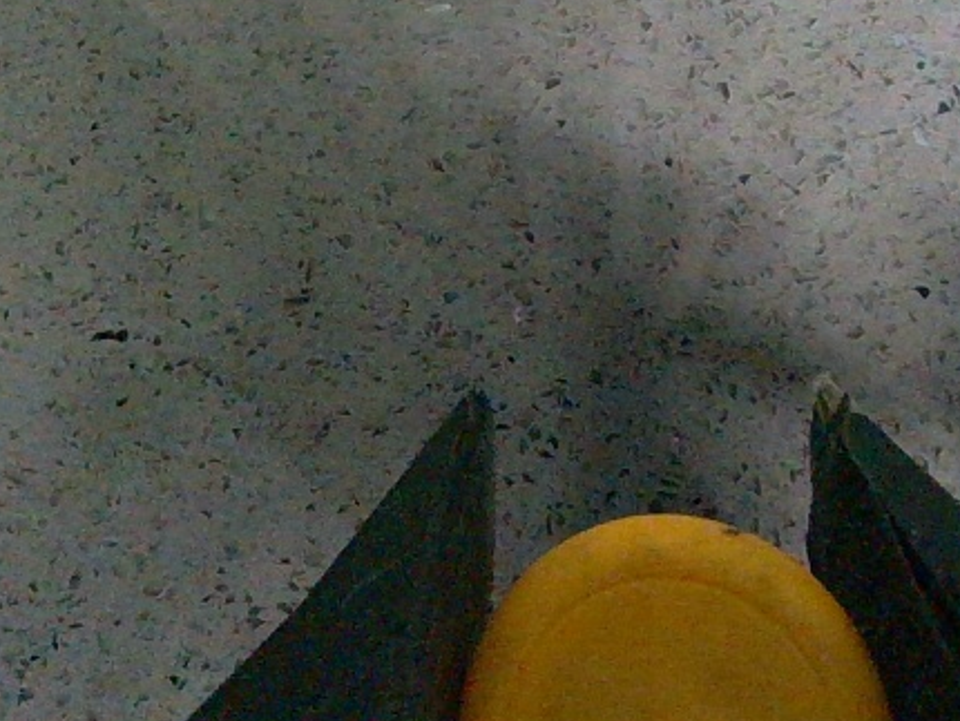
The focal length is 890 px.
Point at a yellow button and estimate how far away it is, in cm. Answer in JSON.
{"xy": [670, 646], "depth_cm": 7.4}
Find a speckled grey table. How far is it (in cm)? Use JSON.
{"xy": [523, 18], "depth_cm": 18.8}
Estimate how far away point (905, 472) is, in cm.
8.1
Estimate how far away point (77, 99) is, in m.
0.18
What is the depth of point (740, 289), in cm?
16.1
